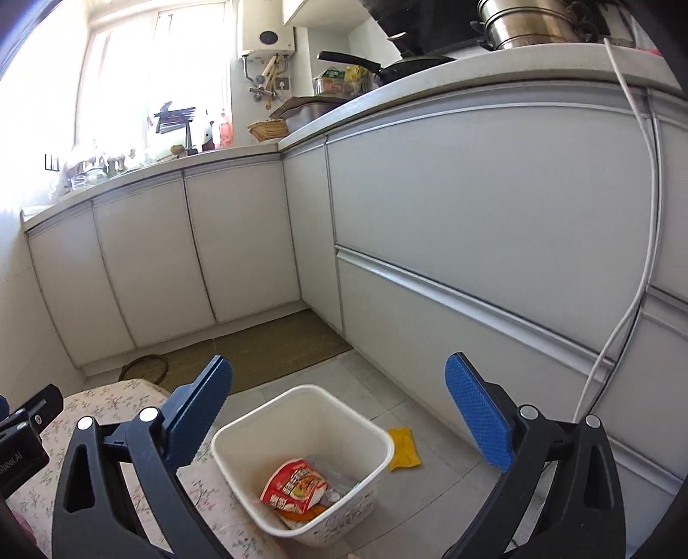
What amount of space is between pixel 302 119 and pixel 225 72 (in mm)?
1015

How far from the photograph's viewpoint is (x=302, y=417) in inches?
18.09

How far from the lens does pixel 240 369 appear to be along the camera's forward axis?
91.1 centimetres

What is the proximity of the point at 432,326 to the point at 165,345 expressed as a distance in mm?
1087

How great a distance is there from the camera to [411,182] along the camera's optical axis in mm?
449

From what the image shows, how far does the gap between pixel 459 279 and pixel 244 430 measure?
0.45m

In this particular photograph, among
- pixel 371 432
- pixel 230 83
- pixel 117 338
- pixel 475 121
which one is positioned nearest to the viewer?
pixel 475 121

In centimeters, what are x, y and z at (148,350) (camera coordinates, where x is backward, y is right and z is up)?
(-94.1, -85.1, -29.5)

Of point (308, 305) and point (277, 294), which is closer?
point (277, 294)

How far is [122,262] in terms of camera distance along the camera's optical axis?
0.78 m

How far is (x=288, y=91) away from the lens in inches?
52.99

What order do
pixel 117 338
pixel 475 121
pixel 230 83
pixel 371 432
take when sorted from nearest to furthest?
pixel 475 121 → pixel 371 432 → pixel 117 338 → pixel 230 83

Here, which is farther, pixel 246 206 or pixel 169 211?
pixel 246 206

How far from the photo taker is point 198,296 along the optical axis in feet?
3.23

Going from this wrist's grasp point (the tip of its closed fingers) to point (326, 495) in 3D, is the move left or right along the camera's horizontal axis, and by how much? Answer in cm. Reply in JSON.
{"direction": "left", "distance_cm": 2.5}

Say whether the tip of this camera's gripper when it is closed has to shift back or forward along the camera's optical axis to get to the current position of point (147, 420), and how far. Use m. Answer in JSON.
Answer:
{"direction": "back", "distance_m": 0.073}

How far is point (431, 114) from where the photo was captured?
353 mm

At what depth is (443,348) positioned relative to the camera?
0.49 m

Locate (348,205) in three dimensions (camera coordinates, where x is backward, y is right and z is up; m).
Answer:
(-0.662, 0.027, 0.202)

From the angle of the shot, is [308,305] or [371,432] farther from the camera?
[308,305]

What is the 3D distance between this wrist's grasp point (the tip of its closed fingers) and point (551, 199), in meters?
0.32

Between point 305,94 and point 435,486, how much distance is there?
180.1cm

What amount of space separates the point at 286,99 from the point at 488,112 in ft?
5.07

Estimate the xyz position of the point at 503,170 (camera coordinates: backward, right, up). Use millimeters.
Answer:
(-285, 224, 155)

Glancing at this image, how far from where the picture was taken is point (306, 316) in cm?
122.7

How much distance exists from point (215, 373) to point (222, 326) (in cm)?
111.8

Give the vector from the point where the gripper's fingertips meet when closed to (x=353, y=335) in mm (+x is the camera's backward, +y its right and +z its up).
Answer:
(-717, 46, -126)
